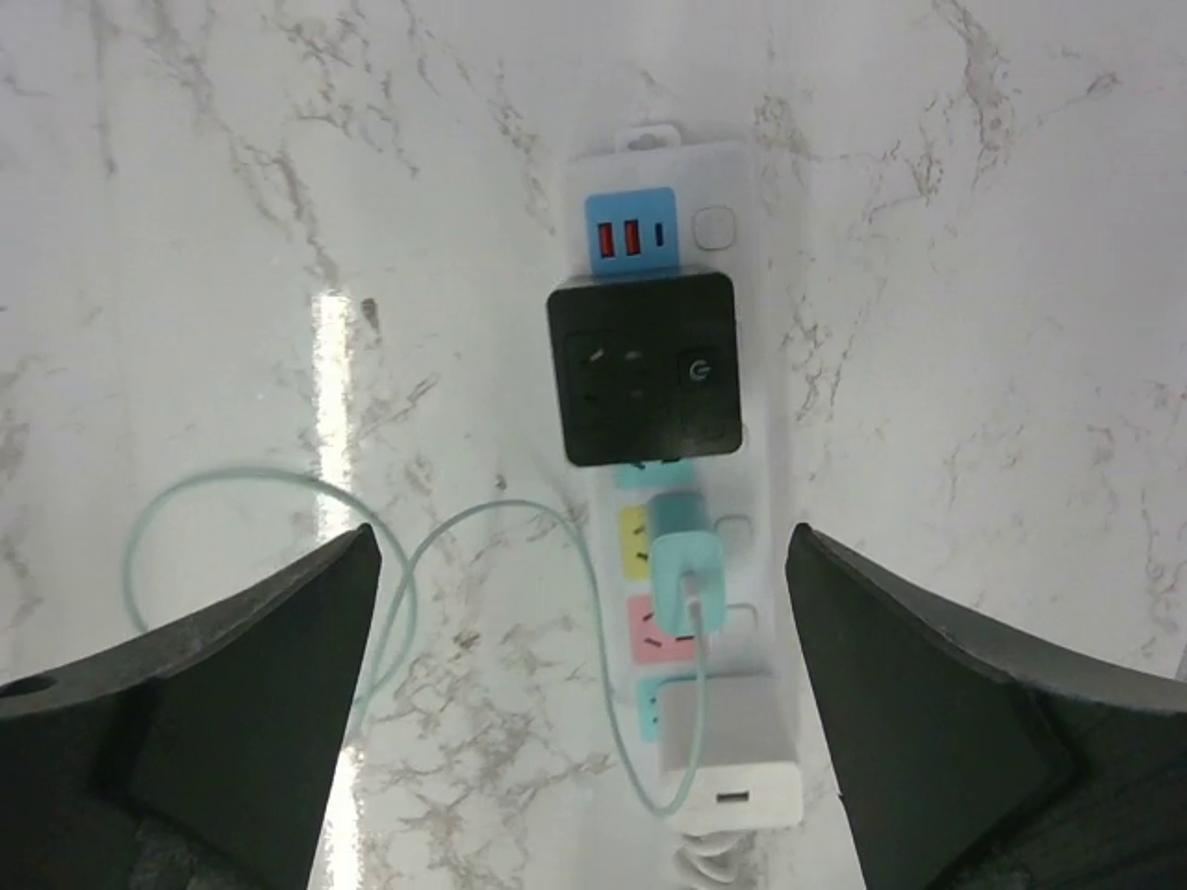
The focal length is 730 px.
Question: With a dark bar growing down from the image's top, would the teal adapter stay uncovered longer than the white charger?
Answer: No.

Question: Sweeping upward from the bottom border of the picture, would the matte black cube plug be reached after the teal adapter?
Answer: Yes.

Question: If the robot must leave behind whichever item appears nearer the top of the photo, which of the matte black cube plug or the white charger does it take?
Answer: The white charger.

